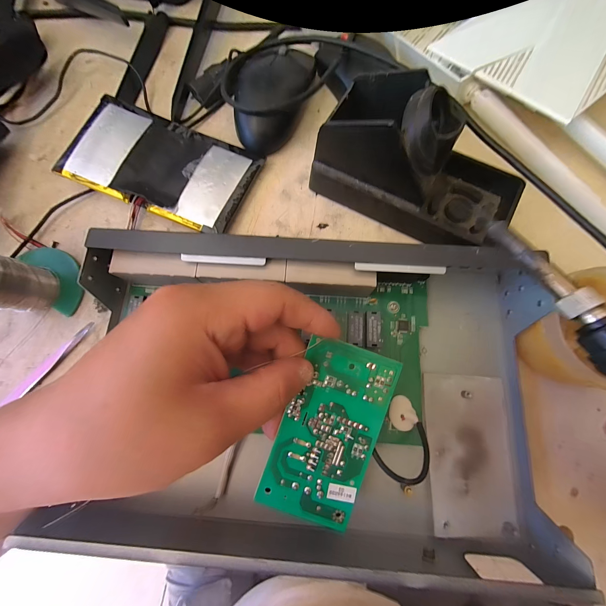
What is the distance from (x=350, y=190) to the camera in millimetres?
200

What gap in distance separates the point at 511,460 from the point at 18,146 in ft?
1.538

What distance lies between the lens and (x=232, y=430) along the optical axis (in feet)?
0.329

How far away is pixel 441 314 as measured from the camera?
197mm

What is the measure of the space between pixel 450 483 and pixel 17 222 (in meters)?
0.386

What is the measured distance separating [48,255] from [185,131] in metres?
0.154

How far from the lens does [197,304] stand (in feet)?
0.312

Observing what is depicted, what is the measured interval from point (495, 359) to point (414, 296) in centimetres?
7.3

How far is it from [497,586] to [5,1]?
58.5cm

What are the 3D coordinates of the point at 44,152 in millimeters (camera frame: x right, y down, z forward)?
(-234, -136, 236)

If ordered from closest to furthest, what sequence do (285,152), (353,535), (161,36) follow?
(353,535) → (285,152) → (161,36)

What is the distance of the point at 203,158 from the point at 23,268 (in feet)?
0.497

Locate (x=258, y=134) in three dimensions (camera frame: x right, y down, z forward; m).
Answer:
(-0.037, -0.143, 0.221)

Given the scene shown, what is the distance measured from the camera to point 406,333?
185 mm

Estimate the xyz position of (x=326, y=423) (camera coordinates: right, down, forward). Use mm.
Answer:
(13, 64, 139)

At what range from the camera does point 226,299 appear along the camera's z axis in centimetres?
10.2

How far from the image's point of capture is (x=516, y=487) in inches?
6.61

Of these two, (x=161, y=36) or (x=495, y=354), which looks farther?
(x=161, y=36)

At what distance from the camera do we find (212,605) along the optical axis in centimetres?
33.5

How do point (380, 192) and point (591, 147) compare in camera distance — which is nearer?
point (380, 192)

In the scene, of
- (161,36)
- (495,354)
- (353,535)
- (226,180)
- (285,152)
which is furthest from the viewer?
(161,36)

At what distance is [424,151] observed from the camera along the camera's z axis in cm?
16.0

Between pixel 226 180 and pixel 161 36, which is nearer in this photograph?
pixel 226 180
